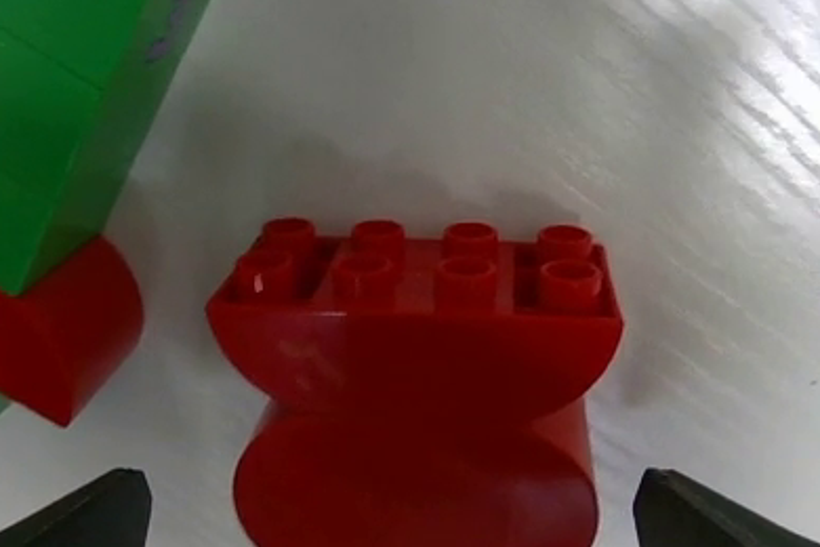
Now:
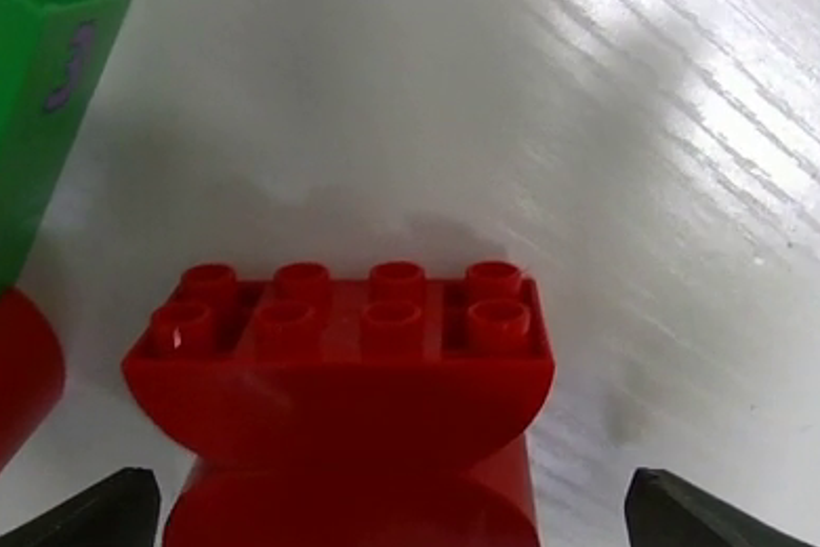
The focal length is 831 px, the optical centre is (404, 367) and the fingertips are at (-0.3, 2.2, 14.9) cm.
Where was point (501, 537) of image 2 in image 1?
[558, 493]
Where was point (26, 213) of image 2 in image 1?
[119, 161]
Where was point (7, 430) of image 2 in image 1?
[91, 368]
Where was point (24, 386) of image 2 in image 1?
[108, 328]
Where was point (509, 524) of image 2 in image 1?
[568, 481]
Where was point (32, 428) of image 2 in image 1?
[113, 368]
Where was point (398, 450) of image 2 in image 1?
[465, 402]
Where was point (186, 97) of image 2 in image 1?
[274, 57]
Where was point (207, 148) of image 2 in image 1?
[291, 108]
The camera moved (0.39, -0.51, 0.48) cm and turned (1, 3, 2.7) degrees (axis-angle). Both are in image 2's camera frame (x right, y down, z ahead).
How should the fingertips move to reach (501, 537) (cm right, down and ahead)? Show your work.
Match in image 1: (558, 493)
Lens distortion: small
With the camera's turn undone = (558, 493) rotated by (-1, -3, -2.7) degrees = (520, 500)
Shift in y = 500 - 537 = -37 px
Pixels from centre = 500 - 367 = 133 px
Depth = (focal length · move down - pixels from centre · move ahead) / shift = (831 · (-0.51) - 133 · 0.48) / (-37) = (-423.81 - 63.84) / (-37) = -487.65 / (-37) = 13.2 cm
Right of the camera = (x - centre x) · depth / focal length = (501 - 404) · 13.2 / 831 = 1.5 cm
Down from the camera = (y - centre y) · depth / focal length = (537 - 367) · 13.2 / 831 = 2.7 cm
From the fingertips = (right, down, depth) - fingertips = (1.5, 2.7, 13.2) - (-0.3, 2.2, 14.9) = (1.8, 0.5, -1.7) cm
Between the fingers? yes
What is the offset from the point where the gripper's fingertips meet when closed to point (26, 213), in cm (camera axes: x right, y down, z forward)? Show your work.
Match in image 1: (119, 161)
Lens distortion: small
With the camera's turn undone = (119, 161) rotated by (-1, -3, -2.7) degrees = (61, 187)
Shift in x = 61 - 26 = 35 px
Pixels from centre = 61 - 404 = -343 px
Depth = (focal length · move right - pixels from centre · move ahead) / shift = (831 · 0.39 - (-343) · 0.48) / 35 = (324.09 - (-164.64)) / 35 = 488.73 / 35 = 14.0 cm
Right of the camera = (x - centre x) · depth / focal length = (26 - 404) · 14.0 / 831 = -6.4 cm
Down from the camera = (y - centre y) · depth / focal length = (213 - 367) · 14.0 / 831 = -2.6 cm
From the fingertips = (right, down, depth) - fingertips = (-6.4, -2.6, 14.0) - (-0.3, 2.2, 14.9) = (-6.1, -4.8, -0.9) cm
Between the fingers? no
